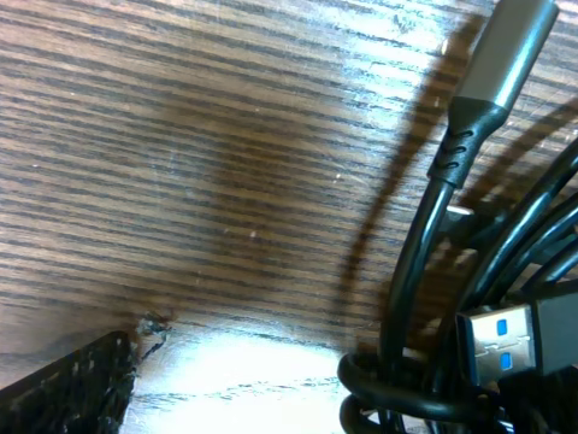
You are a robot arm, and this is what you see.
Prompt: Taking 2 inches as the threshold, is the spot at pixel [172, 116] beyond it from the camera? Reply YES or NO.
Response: YES

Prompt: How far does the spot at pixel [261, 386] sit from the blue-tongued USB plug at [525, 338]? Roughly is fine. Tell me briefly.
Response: About 3 inches apart.

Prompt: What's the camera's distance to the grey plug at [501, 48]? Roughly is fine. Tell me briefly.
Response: Somewhere near 3 inches.

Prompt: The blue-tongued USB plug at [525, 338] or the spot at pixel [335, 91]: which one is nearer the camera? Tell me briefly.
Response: The blue-tongued USB plug at [525, 338], by the look of it.

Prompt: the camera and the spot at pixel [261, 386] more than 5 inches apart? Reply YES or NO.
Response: NO

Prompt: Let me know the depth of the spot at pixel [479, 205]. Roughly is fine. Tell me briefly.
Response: Roughly 4 inches.

